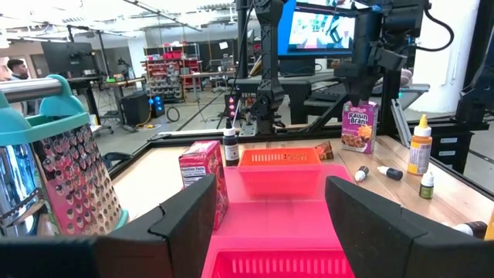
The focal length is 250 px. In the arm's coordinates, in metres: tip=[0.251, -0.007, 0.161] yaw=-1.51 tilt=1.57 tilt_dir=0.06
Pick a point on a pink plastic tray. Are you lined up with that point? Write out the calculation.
Pink plastic tray: pixel (282, 181)
Going straight down, the gripper lands: below the image
Gap right in the image ≈ 0.037 m
Gap up in the image ≈ 0.318 m
Image right, in the arm's axes = (cos(yaw), sin(yaw)) = (cos(-1.51), sin(-1.51)) = (0.061, -0.998)
Image up, in the arm's axes = (-sin(yaw), cos(yaw)) = (0.998, 0.061)
Move = gap right × image right + gap up × image up = 0.037 × (0.061, -0.998) + 0.318 × (0.998, 0.061) = (0.320, -0.018) m
New position = tip + move = (0.251, -0.007) + (0.320, -0.018) = (0.571, -0.025) m
Length of the move = √(0.320² + (-0.018)²) = 0.321 m
Lined up (within 0.02 m)? 0.321 ≥ 0.02, so no
